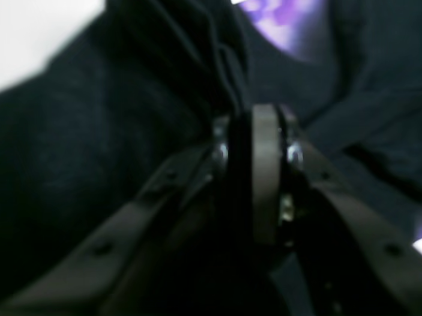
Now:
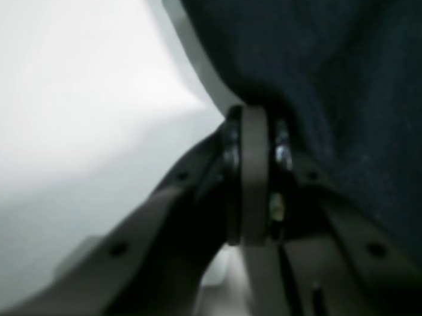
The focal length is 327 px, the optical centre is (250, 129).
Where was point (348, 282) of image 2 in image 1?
on the gripper
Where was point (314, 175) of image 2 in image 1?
on the gripper
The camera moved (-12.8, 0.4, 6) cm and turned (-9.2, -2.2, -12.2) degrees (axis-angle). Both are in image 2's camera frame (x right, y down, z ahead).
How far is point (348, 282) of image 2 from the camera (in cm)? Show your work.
In image 1: it moves with the camera, so can't triangulate
Estimated depth ≈ 6.1 cm
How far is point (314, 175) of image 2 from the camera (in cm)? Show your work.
In image 1: it moves with the camera, so can't triangulate
Estimated depth ≈ 8.8 cm
